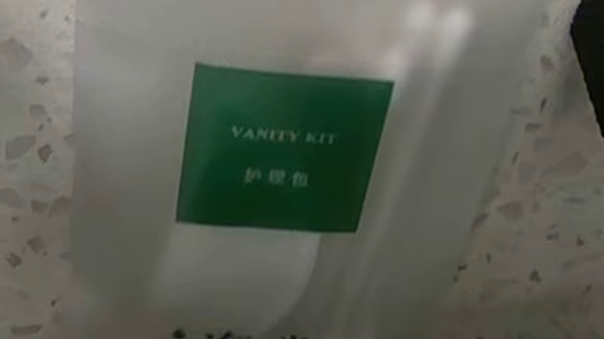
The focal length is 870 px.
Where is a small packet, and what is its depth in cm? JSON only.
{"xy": [313, 19], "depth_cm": 12.6}
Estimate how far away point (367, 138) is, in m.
0.136
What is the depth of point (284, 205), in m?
0.142
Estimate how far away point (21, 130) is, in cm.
13.9
